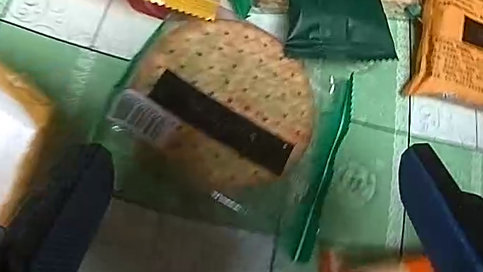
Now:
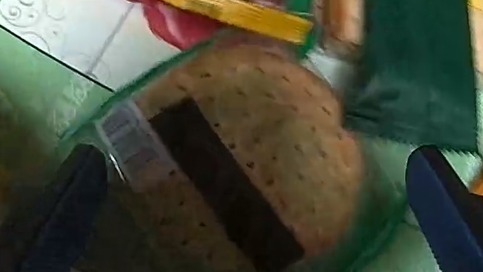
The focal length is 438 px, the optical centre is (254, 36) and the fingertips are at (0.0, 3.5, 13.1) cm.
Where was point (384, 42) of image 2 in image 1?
out of view
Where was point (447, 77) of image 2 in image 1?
[360, 10]
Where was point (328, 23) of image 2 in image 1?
out of view
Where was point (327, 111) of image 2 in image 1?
[266, 45]
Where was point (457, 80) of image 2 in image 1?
[367, 7]
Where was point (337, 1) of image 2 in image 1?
out of view
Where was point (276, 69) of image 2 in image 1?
[218, 29]
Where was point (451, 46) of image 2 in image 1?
out of view
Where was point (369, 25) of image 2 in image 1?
out of view
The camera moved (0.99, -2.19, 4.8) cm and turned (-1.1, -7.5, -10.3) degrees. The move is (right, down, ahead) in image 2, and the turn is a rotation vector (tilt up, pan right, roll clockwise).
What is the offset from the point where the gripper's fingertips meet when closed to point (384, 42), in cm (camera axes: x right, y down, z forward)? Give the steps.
Same point in image 1: out of view, so can't triangulate
Depth by eye ≈ 13.8 cm
Right of the camera = (x - centre x) × depth / focal length = (384 - 254) × 13.8 / 438 = 4.1 cm
Down from the camera = (y - centre y) × depth / focal length = (42 - 36) × 13.8 / 438 = 0.2 cm
Offset = (right, down, depth) - fingertips = (4.1, 0.2, 13.8) - (0.0, 3.5, 13.1) = (4.1, -3.3, 0.7) cm
Between the fingers? no
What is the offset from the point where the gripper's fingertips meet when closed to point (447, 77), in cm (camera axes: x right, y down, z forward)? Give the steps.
Same point in image 1: (360, 10)
Lens distortion: too large to triangulate
Depth by eye ≈ 13.9 cm
Right of the camera ≈ 6.6 cm
Down from the camera ≈ 1.4 cm
Offset = (right, down, depth) - fingertips = (6.6, 1.4, 13.9) - (0.0, 3.5, 13.1) = (6.6, -2.1, 0.8) cm
Between the fingers? no
